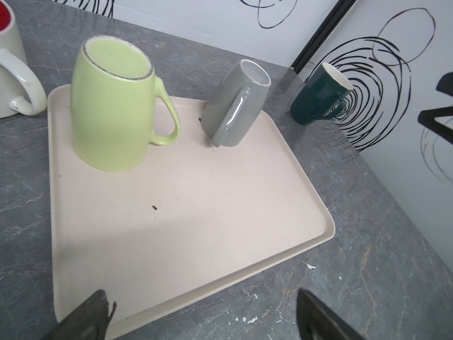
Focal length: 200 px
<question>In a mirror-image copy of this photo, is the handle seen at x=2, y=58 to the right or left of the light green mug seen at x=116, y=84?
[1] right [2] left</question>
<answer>[1]</answer>
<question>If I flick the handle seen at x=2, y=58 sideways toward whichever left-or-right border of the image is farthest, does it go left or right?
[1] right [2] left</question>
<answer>[1]</answer>
